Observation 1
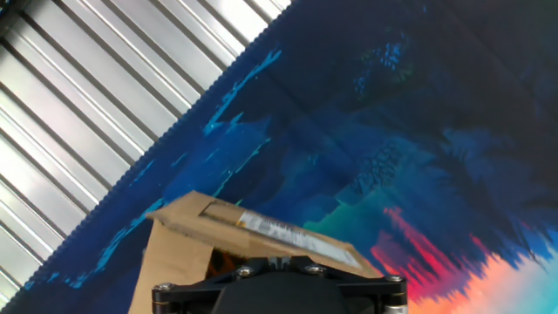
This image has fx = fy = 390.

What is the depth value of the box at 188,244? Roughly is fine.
0.33m.
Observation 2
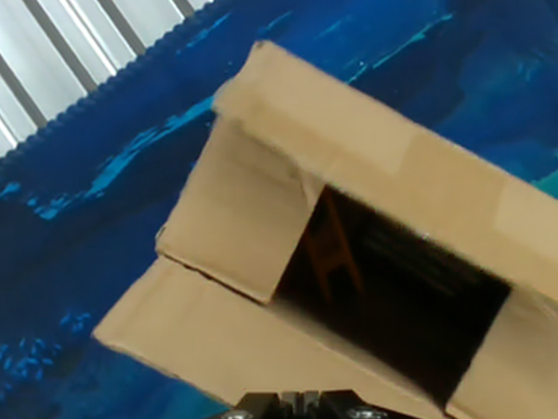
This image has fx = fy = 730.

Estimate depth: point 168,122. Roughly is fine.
0.47m.
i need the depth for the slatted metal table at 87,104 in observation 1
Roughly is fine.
0.47m.
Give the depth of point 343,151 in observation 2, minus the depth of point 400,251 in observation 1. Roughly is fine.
-0.19m.
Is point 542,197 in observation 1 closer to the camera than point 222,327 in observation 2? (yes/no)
No.
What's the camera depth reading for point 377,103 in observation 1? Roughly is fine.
0.49m.
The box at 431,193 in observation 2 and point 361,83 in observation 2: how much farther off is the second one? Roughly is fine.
0.16m.
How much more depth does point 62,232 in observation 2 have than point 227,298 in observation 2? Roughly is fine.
0.15m.
